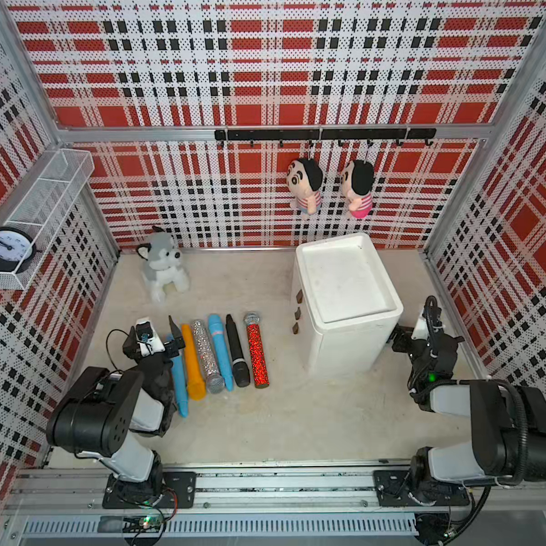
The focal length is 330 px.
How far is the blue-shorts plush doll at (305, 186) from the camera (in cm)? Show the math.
Edges: (305, 157), (305, 215)
Physical size: about 16.6 cm
Size in the image = 215 - 157 = 58 px
Depth = focal length * physical size / size in the image = 330 * 16.6 / 58 = 94.4 cm
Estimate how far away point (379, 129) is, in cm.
91.0
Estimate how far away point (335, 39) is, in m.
0.764
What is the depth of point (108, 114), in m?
0.888
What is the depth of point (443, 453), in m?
0.616
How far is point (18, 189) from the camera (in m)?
0.772
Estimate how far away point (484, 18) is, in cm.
73.9
